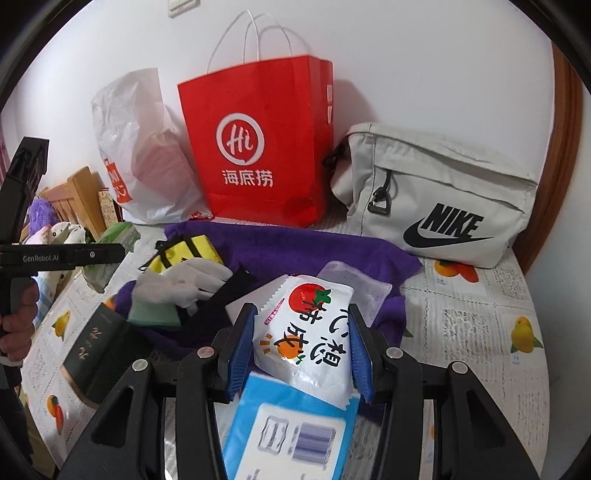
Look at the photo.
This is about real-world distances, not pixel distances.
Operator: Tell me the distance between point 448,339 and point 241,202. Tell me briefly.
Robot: I get 38.3 centimetres.
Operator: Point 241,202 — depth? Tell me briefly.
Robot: That's 38.8 centimetres.
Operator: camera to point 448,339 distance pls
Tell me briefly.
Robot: About 21.9 centimetres from the camera.
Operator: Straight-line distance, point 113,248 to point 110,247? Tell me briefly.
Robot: Approximately 0.4 centimetres.
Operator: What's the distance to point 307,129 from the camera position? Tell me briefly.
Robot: Roughly 27.2 centimetres.
